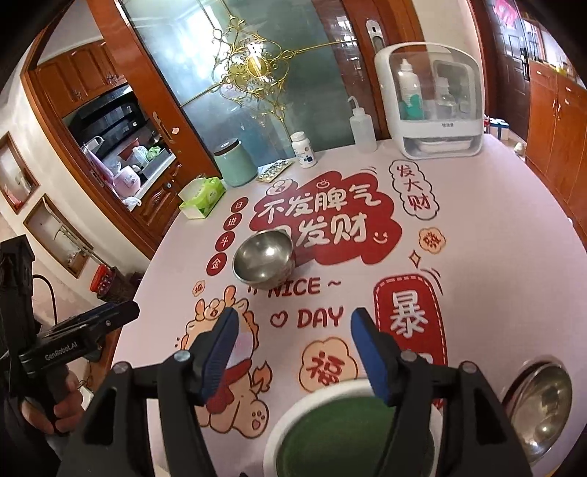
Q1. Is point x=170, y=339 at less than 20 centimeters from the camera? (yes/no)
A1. no

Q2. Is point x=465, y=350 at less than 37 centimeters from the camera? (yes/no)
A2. yes

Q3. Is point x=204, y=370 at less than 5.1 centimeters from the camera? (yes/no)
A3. no

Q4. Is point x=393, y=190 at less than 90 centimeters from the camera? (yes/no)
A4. yes

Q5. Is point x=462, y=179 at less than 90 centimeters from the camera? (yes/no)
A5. yes

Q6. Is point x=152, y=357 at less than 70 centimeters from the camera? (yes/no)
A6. yes

